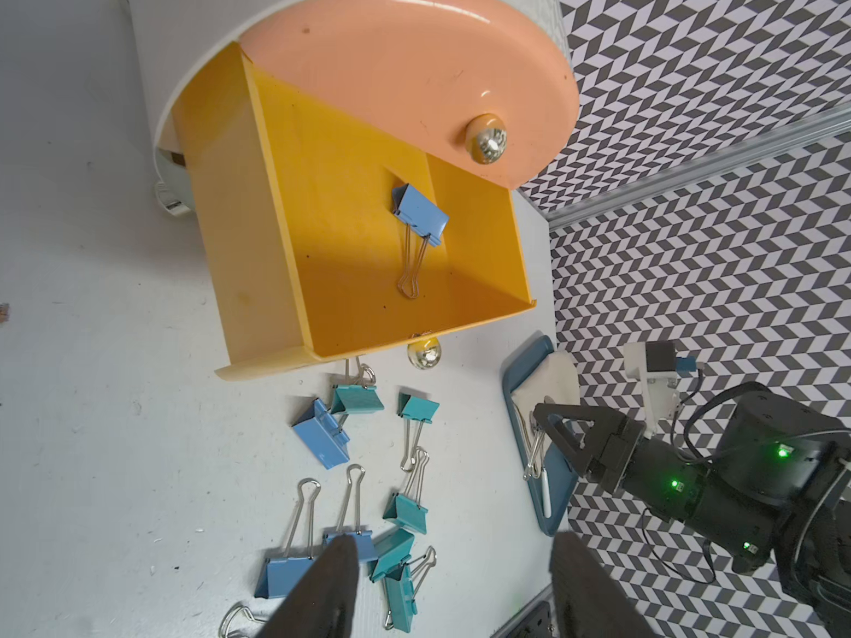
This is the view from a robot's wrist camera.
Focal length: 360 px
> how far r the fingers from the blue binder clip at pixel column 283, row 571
About 25.1 cm.
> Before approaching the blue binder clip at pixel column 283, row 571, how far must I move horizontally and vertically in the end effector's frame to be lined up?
Left by 11.8 cm and down by 19.2 cm.
